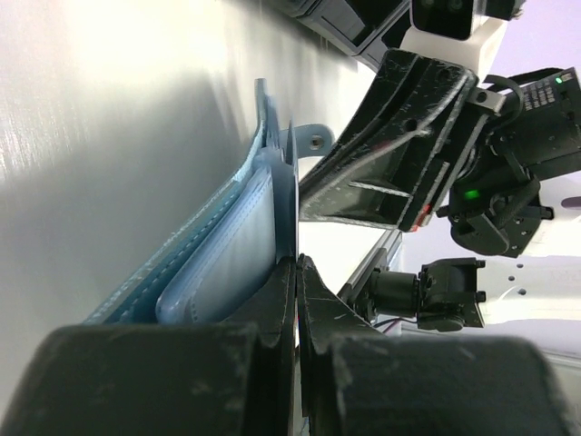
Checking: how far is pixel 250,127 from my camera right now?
Approximately 0.219 metres.

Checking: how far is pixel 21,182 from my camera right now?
Approximately 0.106 metres.

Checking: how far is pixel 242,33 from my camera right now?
Approximately 0.208 metres.

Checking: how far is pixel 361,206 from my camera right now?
Approximately 0.215 metres.

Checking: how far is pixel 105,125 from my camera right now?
Approximately 0.130 metres.

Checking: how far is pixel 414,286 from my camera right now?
Approximately 0.475 metres.

